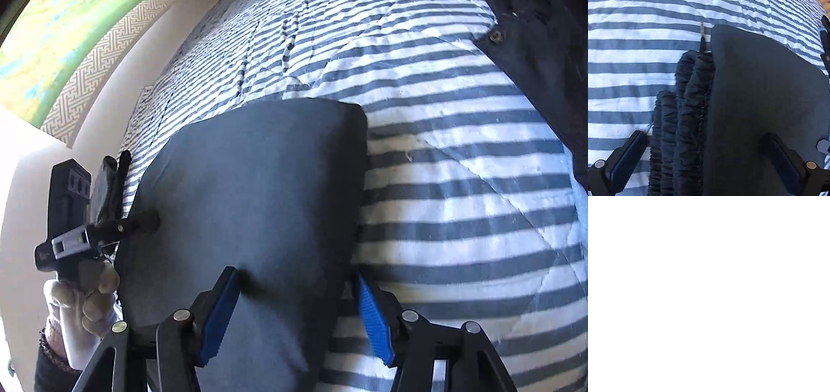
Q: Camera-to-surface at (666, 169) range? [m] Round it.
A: 0.11 m.
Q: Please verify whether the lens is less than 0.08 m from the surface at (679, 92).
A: No.
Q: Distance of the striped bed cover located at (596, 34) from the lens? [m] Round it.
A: 0.11 m.
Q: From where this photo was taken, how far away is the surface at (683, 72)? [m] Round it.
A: 0.12 m.
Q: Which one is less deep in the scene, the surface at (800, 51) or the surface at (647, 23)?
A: The surface at (647, 23).
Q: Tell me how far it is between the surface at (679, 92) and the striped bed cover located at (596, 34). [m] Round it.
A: 0.11 m.
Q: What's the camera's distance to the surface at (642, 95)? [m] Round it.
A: 0.13 m.
